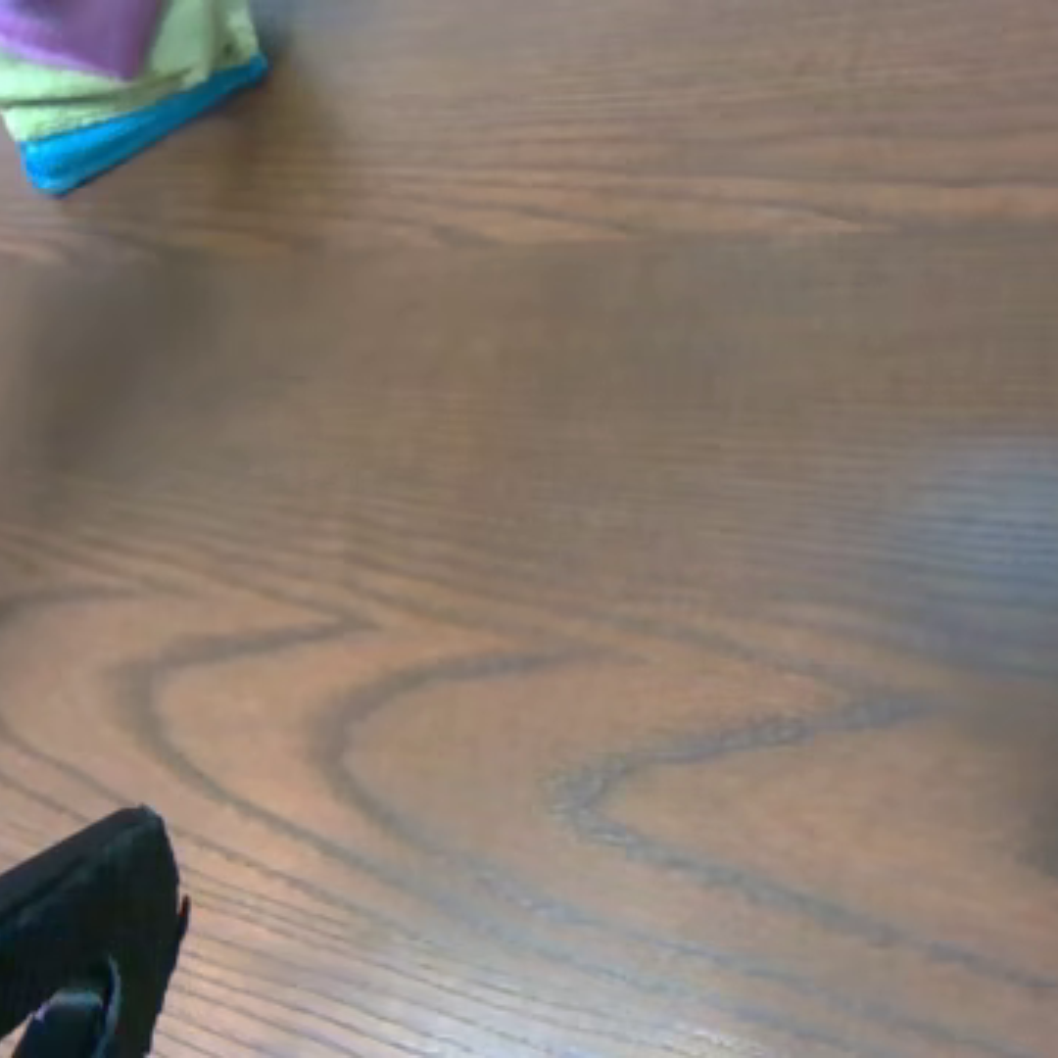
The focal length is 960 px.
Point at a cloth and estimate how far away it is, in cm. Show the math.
Position in the image: (92, 148)
Edges: (26, 174), (221, 99)
Apparent size = √((221 - 26)² + (174 - 99)²) = 209 px
Physical size ≈ 11.7 cm
Depth = focal length · physical size / apparent size = 960 · 11.7 / 209 = 53.7 cm
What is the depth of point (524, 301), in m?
0.399
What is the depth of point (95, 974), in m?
0.086
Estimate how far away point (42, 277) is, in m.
0.525
